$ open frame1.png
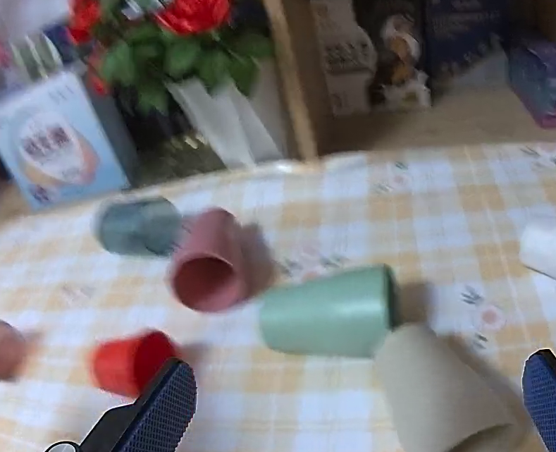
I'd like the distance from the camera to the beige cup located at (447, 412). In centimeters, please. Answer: 22.2 centimeters
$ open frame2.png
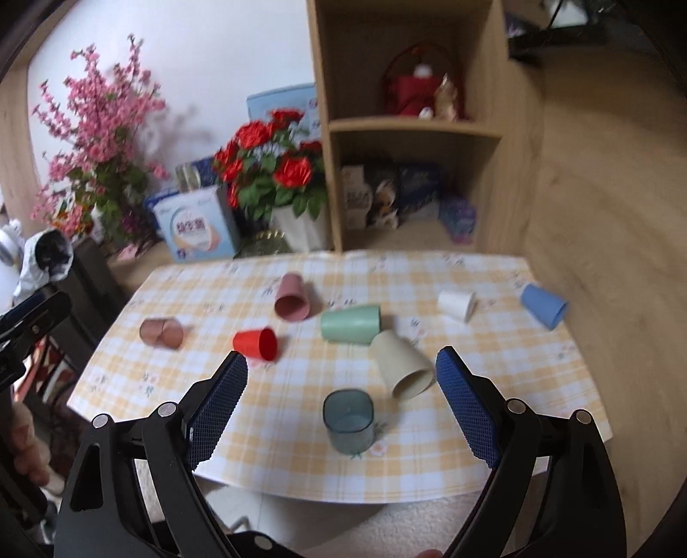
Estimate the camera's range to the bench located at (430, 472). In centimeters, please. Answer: 28.5 centimeters
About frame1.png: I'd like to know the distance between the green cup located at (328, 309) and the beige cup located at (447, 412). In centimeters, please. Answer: 12.3 centimeters
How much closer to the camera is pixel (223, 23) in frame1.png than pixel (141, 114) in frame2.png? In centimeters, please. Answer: 21.6 centimeters
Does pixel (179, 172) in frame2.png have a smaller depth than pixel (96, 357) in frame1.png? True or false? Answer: False
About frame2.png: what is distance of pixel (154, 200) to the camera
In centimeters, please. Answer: 91.8 centimeters
